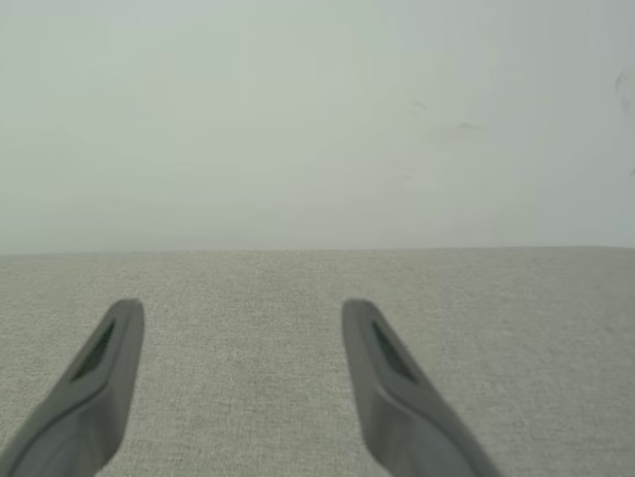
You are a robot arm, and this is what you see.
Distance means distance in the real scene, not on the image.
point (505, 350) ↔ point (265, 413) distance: 161 millimetres
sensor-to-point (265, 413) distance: 276 millimetres
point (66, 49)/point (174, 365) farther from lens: point (66, 49)
